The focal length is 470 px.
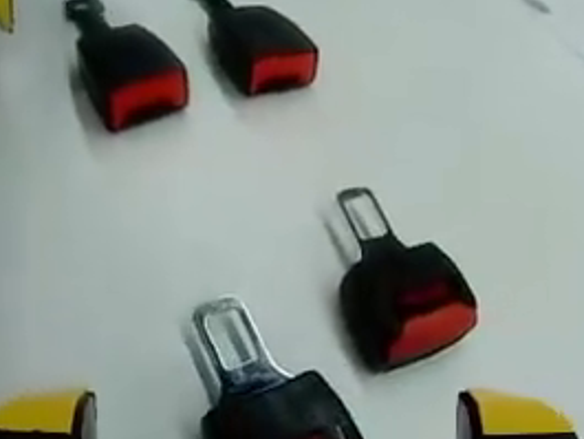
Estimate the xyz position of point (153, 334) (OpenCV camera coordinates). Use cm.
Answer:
(-5.8, 4.9, 18.8)

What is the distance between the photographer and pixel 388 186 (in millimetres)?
269

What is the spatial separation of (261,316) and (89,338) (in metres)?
0.08

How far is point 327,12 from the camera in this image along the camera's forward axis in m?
0.37

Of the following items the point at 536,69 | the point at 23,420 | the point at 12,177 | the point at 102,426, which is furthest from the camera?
the point at 536,69

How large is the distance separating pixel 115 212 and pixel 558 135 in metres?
0.35

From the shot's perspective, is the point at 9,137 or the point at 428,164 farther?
the point at 428,164

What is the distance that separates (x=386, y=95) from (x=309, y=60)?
73 mm

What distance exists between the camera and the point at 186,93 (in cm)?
25.3

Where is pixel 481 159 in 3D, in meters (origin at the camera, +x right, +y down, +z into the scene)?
(0.133, -0.040, 0.306)

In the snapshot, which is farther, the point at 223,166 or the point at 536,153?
the point at 536,153

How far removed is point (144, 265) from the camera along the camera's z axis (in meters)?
0.21

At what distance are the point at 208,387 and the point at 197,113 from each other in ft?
0.53

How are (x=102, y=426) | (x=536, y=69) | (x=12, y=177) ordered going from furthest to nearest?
(x=536, y=69)
(x=12, y=177)
(x=102, y=426)

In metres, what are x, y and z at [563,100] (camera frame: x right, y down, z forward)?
(0.267, -0.113, 0.392)

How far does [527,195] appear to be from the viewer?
29.6cm

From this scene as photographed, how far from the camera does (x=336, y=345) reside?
20.3cm

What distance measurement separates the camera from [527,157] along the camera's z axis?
322 millimetres

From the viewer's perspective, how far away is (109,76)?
230mm

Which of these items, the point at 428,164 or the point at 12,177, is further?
the point at 428,164

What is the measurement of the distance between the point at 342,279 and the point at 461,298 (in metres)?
0.06

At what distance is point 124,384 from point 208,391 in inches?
1.35

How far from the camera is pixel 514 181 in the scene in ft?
0.98
